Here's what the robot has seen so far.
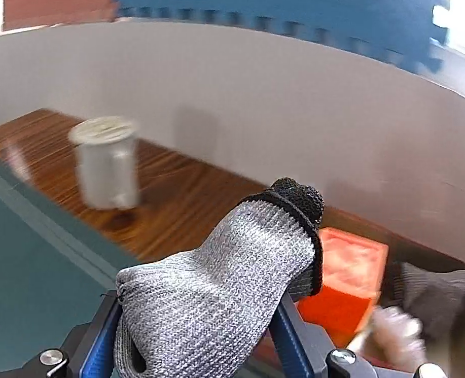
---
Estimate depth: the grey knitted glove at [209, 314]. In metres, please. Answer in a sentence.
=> In camera coordinates, the grey knitted glove at [209, 314] has a depth of 0.085 m.
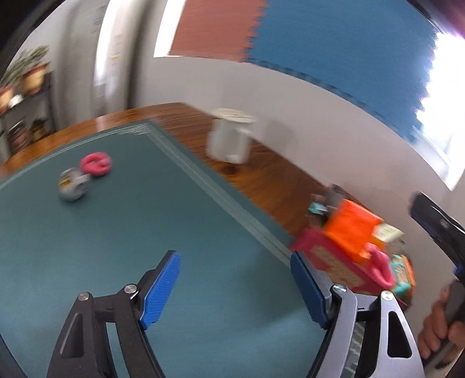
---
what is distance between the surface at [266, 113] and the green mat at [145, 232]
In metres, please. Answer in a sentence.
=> Measured in 3D, the distance from the surface at [266, 113] to the green mat at [145, 232] is 0.438 m.
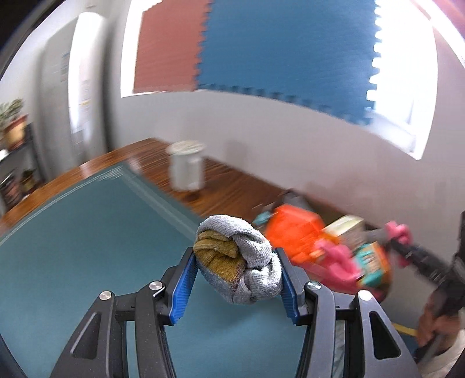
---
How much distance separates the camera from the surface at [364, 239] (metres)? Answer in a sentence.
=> The camera is separated from the surface at [364, 239] by 0.250 m.
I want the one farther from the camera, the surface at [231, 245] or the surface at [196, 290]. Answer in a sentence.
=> Of the pair the surface at [231, 245] and the surface at [196, 290], the one farther out is the surface at [196, 290].
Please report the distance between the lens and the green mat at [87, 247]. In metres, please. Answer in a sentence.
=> In camera coordinates, the green mat at [87, 247] has a depth of 0.249 m.
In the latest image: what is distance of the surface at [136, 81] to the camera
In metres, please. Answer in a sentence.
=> Judging by eye, the surface at [136, 81] is 0.696 m from the camera.
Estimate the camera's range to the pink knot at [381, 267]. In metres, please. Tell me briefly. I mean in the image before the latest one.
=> The depth of the pink knot at [381, 267] is 0.175 m.
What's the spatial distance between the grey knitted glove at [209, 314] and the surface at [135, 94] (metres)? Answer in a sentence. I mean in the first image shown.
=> Taking depth into account, the grey knitted glove at [209, 314] and the surface at [135, 94] are 0.524 m apart.
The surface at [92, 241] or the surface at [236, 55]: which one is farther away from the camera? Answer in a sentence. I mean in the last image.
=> Between the surface at [92, 241] and the surface at [236, 55], the more distant from the lens is the surface at [236, 55].
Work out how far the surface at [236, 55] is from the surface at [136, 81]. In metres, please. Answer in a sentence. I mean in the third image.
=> As the crow flies, the surface at [236, 55] to the surface at [136, 81] is 0.663 m.
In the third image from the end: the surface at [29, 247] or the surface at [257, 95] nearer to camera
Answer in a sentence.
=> Out of the surface at [29, 247] and the surface at [257, 95], closest to the camera is the surface at [29, 247].
